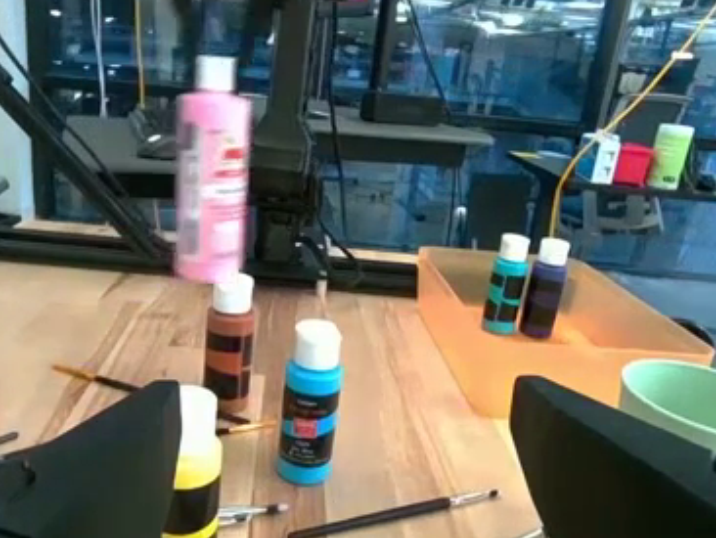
### Sweeping your eyes across the image from left to right, which do you reach first, the tall pink bottle at (214, 112) or the green cup?
the tall pink bottle

### If pixel rows were numbered from the bottom of the photo upward, which of the green cup or the tall pink bottle at (214, 112) would sit on a higher-numbered row?
the tall pink bottle

### Is less or more of the green cup found on the photo's right half than on its left half?
more

### With the picture turned half a revolution, where would the gripper lie relative to the tall pink bottle at (214, 112), left or right?
left

